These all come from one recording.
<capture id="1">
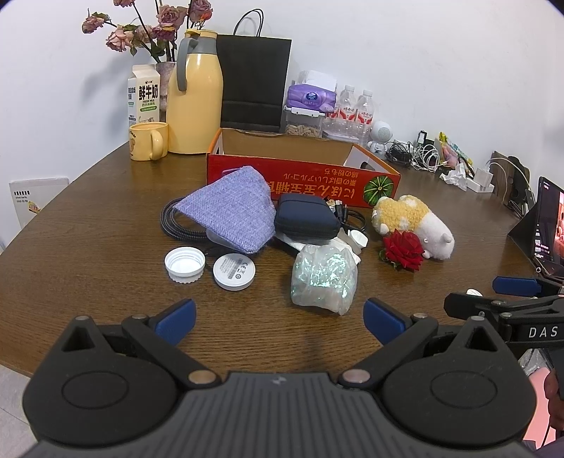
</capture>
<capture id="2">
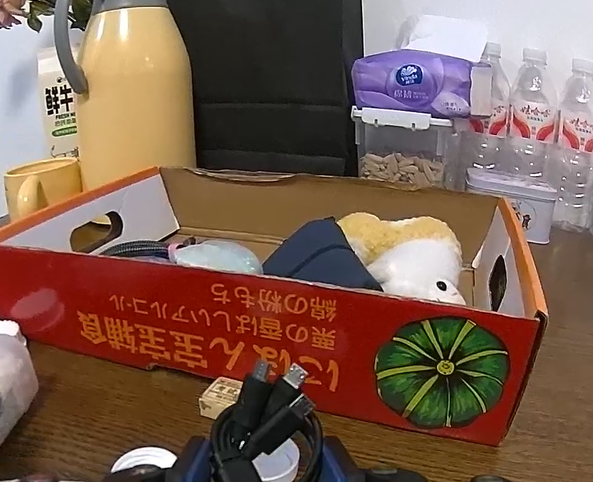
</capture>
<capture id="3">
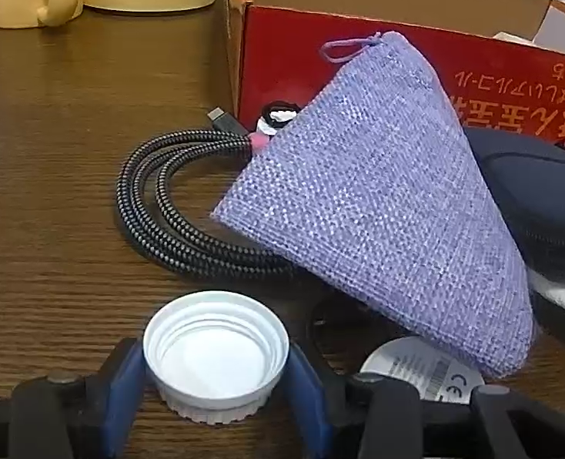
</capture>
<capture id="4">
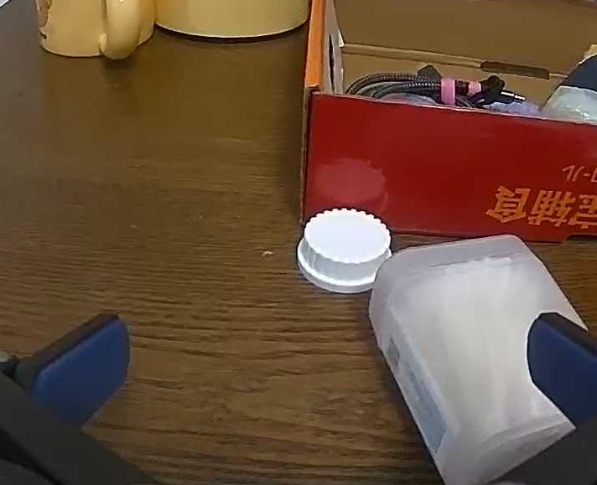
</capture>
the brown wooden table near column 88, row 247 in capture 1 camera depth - 26.2 cm.
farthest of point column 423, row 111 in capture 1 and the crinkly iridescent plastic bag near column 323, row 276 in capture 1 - Point column 423, row 111 in capture 1.
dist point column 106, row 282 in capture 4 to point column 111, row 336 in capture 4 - 13.9 cm.
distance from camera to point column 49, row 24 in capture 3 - 41.0 cm.
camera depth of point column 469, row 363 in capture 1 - 5.5 cm.
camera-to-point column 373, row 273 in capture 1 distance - 29.4 cm.
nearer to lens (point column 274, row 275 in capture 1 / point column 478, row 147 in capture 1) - Point column 274, row 275 in capture 1.
